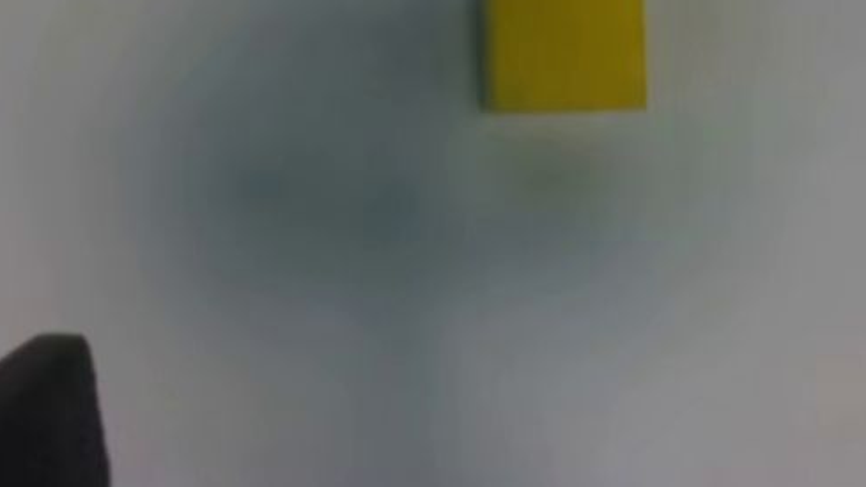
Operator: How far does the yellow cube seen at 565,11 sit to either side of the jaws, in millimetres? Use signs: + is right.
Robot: +18
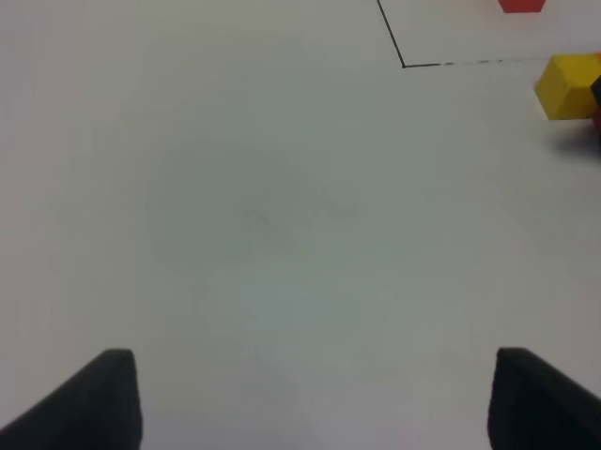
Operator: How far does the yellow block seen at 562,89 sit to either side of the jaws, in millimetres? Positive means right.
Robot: +210
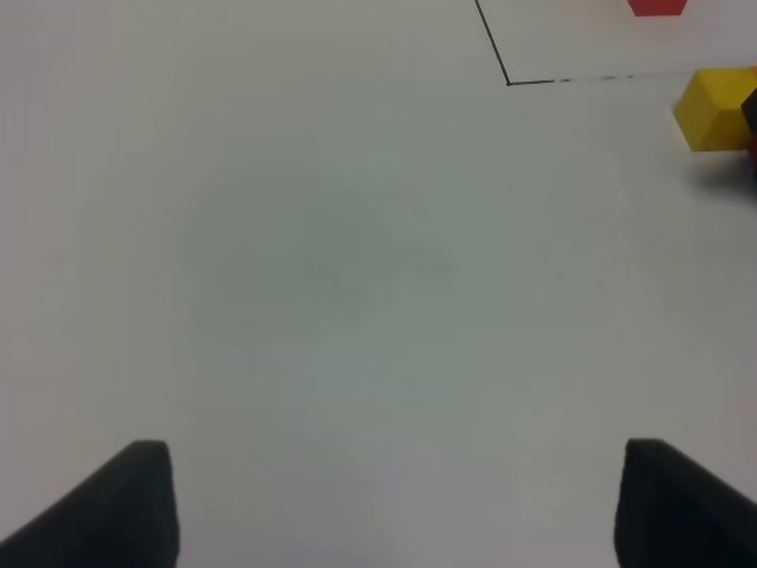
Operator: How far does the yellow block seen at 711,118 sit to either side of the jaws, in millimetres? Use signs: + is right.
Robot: +211
